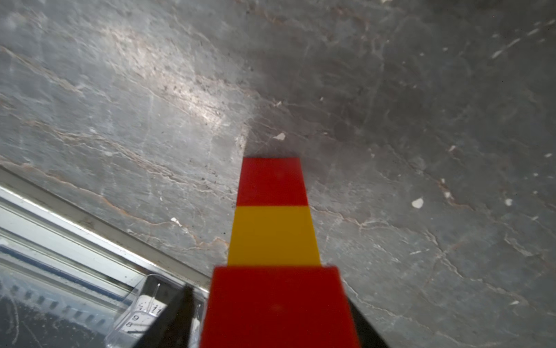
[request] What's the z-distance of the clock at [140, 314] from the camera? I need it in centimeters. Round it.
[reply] 18 cm
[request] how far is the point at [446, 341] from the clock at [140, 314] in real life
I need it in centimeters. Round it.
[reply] 29 cm
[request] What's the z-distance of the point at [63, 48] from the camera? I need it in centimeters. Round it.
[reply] 10 cm
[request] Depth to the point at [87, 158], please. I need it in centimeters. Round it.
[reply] 13 cm
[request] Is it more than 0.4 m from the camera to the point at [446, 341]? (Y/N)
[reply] N
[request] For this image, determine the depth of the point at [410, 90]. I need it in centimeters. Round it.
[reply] 11 cm
